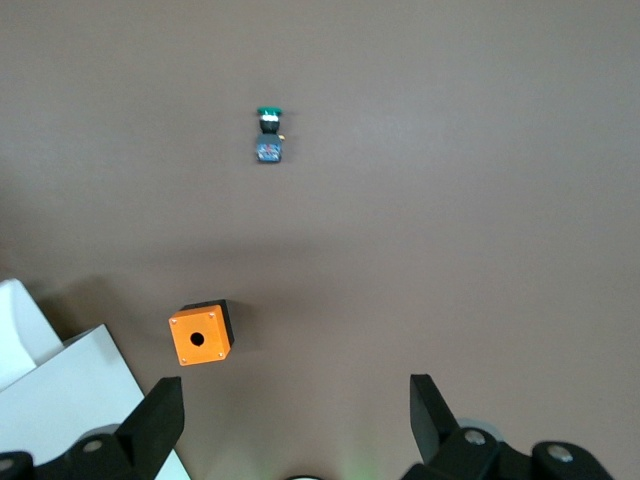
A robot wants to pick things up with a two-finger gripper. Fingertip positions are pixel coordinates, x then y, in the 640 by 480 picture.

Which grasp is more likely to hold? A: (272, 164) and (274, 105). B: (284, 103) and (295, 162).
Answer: A

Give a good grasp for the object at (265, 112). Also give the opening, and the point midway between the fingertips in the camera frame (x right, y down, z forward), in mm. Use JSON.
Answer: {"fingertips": [[253, 136], [289, 136]], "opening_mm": 55, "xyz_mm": [-78, -160, 589]}

